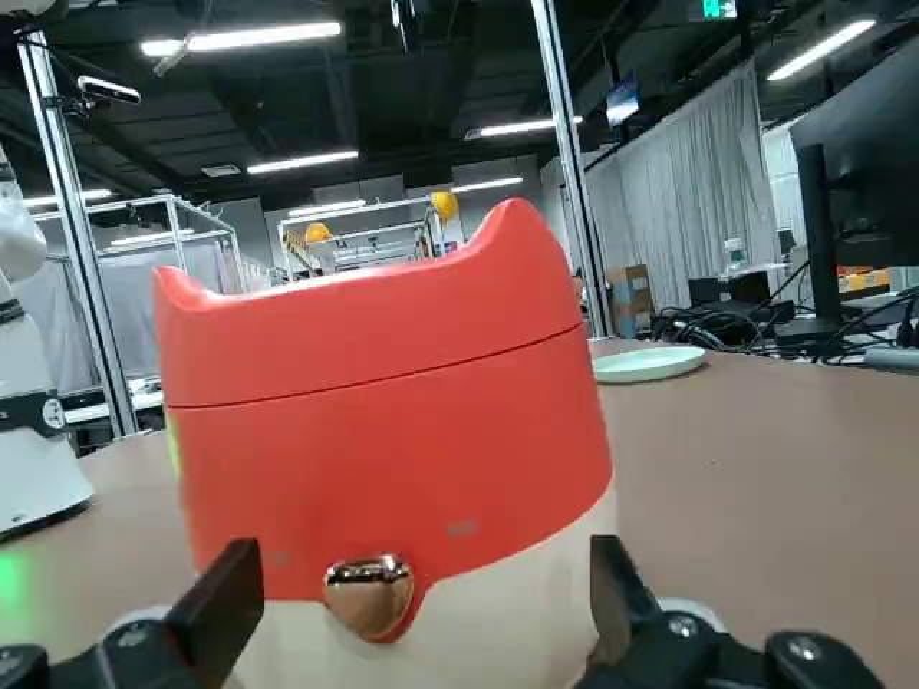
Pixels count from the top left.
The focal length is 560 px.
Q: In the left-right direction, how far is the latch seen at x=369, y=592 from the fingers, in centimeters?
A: Left: 1.7 cm
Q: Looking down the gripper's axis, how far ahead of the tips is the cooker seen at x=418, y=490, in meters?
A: Around 0.006 m
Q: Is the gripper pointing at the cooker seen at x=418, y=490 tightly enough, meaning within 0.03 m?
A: Yes
